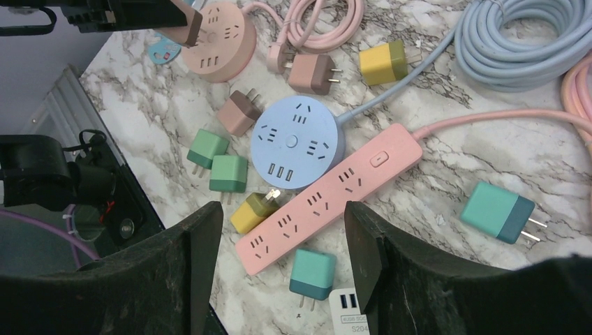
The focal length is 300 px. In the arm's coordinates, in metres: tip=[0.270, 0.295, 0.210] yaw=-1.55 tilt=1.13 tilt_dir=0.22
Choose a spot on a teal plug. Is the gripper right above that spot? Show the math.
Teal plug: at (312, 273)
Going straight down, the gripper lands at: (362, 221)
Gap right in the image ≈ -0.049 m
Gap up in the image ≈ -0.052 m
Image right, in the arm's axes = (cos(yaw), sin(yaw)) = (cos(-1.55), sin(-1.55)) = (0.021, -1.000)
Image up, in the arm's axes = (-sin(yaw), cos(yaw)) = (1.000, 0.021)
Move = gap right × image right + gap up × image up = -0.049 × (0.021, -1.000) + (-0.052) × (1.000, 0.021) = (-0.053, 0.048) m
Target = tip + move = (0.270, 0.295) + (-0.053, 0.048) = (0.217, 0.343) m
Length of the move = √((-0.053)² + 0.048²) = 0.072 m
Lined up (within 0.02 m)? 0.072 ≥ 0.02, so no
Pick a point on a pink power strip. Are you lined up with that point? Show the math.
Pink power strip: at (329, 199)
Going straight down, the gripper lands at: (362, 221)
Gap right in the image ≈ -0.028 m
Gap up in the image ≈ 0.022 m
Image right, in the arm's axes = (cos(yaw), sin(yaw)) = (cos(-1.55), sin(-1.55)) = (0.021, -1.000)
Image up, in the arm's axes = (-sin(yaw), cos(yaw)) = (1.000, 0.021)
Move = gap right × image right + gap up × image up = -0.028 × (0.021, -1.000) + 0.022 × (1.000, 0.021) = (0.021, 0.028) m
Target = tip + move = (0.270, 0.295) + (0.021, 0.028) = (0.291, 0.323) m
Length of the move = √(0.021² + 0.028²) = 0.035 m
Lined up (within 0.02 m)? 0.035 ≥ 0.02, so no
